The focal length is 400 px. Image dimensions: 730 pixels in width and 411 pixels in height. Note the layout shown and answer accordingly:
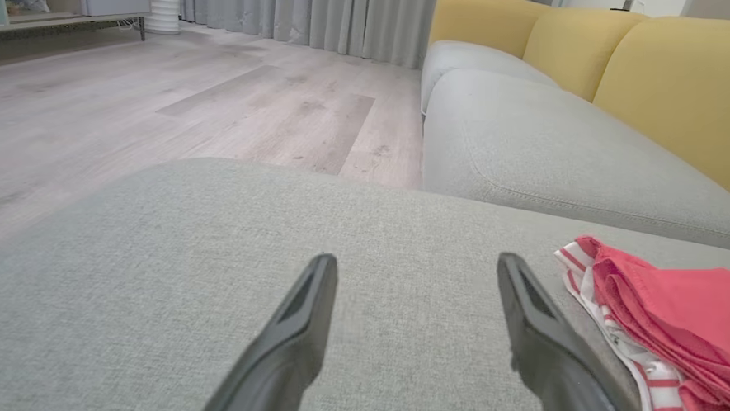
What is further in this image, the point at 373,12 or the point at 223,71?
the point at 373,12

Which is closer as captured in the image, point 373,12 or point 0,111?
point 0,111

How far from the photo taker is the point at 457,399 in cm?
18.3

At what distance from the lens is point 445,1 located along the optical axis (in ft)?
8.519

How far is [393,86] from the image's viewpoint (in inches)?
107.35

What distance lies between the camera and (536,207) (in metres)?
0.554

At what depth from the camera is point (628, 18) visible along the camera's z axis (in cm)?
143.6

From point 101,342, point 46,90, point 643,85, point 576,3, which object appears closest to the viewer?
point 101,342

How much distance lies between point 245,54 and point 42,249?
9.245 ft

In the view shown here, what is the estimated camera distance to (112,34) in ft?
8.838

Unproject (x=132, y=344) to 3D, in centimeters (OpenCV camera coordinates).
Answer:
(-11.2, 6.7, 20.2)

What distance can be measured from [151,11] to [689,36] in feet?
9.655

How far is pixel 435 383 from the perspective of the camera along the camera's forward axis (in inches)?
7.48

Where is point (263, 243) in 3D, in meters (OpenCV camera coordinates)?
(-0.070, 0.027, 0.288)

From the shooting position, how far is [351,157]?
1.478 metres

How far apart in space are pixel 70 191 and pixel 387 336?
3.485 feet

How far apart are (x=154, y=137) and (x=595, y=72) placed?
159.6cm

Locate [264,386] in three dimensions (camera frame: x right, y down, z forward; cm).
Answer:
(-1.7, 3.0, 6.7)

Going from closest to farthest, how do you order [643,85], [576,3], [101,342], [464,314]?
[101,342]
[464,314]
[643,85]
[576,3]

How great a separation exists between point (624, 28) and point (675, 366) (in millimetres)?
1653

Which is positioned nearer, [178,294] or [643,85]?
[178,294]

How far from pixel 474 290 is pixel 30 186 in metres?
1.139

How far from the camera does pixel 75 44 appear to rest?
2325 mm
